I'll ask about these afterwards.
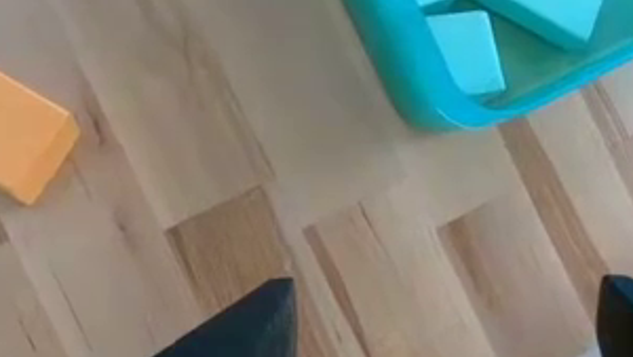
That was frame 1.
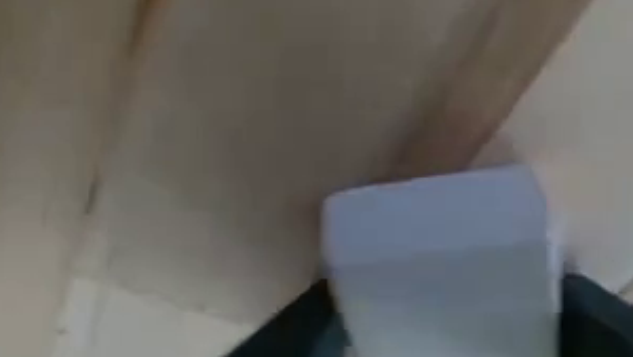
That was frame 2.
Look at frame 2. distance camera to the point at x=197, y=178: 9.9 cm
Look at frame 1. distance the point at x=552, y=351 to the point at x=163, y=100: 17.7 cm
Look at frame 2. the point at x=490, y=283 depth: 8.8 cm
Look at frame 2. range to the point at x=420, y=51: 8.3 cm
